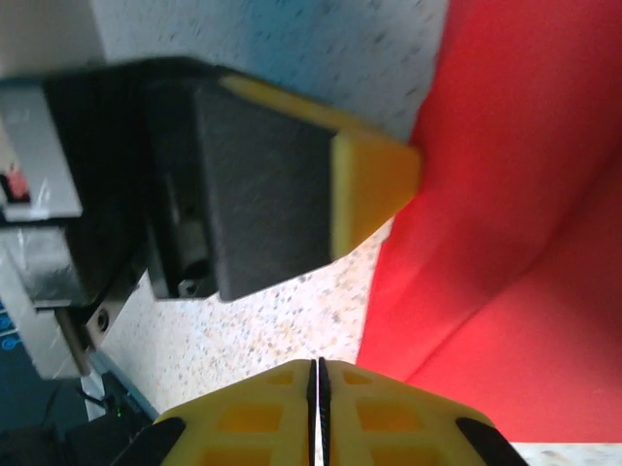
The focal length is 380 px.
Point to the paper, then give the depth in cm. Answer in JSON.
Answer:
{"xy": [525, 243], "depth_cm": 10.2}

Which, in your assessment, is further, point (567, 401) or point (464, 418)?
point (567, 401)

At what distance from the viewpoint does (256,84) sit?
4.27 inches

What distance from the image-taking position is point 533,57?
0.093m

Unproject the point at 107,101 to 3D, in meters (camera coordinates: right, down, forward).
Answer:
(-0.044, -0.029, 0.080)

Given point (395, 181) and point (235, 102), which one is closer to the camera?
point (235, 102)

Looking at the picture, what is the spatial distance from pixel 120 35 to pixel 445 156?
27.2cm

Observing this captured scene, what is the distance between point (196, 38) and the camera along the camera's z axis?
202 millimetres

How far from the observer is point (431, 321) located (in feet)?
0.420

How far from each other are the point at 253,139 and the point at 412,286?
7.7 cm

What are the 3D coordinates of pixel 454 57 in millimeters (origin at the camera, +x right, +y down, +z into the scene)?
(40, -51, 107)

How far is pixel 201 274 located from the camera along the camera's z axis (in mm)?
114

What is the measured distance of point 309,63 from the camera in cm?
14.7

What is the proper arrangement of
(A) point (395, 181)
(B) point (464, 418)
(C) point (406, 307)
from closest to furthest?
1. (B) point (464, 418)
2. (A) point (395, 181)
3. (C) point (406, 307)

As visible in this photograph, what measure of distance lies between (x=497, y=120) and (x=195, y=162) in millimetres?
79

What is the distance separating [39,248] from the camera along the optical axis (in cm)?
7.1

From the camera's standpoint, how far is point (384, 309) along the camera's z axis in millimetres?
143

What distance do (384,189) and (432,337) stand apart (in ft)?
0.185
